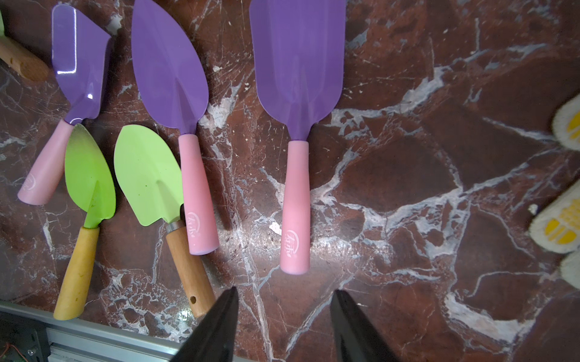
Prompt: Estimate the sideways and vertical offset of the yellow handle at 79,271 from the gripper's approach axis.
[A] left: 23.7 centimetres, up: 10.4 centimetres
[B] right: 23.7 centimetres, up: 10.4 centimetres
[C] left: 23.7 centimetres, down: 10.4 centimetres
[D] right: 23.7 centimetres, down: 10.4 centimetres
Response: [C] left: 23.7 centimetres, down: 10.4 centimetres

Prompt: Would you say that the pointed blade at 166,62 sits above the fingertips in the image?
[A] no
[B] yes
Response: [B] yes

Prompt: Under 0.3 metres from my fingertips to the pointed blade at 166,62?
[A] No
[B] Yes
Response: [B] Yes

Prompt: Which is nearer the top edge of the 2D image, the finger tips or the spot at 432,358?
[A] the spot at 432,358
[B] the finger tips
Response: [B] the finger tips

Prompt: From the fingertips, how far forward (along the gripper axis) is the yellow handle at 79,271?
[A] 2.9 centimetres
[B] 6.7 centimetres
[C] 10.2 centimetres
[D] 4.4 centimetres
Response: [C] 10.2 centimetres

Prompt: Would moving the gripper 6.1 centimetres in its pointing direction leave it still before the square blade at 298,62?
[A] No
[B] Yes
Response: [B] Yes

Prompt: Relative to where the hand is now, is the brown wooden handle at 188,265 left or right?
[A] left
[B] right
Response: [A] left

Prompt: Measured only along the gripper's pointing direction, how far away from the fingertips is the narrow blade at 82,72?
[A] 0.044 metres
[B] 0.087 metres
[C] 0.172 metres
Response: [C] 0.172 metres

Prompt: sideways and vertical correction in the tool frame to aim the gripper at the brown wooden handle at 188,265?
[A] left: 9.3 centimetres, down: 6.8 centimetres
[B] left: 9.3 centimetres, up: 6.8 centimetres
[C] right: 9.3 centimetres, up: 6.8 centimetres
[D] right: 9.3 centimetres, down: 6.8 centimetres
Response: [A] left: 9.3 centimetres, down: 6.8 centimetres

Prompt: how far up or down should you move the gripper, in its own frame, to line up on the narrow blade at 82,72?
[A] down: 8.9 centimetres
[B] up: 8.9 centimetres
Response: [B] up: 8.9 centimetres

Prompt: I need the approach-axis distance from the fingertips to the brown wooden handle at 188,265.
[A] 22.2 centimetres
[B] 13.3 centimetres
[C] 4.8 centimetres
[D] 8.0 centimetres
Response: [D] 8.0 centimetres

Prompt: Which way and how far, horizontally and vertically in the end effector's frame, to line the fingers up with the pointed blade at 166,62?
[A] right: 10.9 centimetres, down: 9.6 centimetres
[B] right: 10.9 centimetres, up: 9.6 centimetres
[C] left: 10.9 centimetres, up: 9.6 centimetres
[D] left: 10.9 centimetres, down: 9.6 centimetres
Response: [C] left: 10.9 centimetres, up: 9.6 centimetres

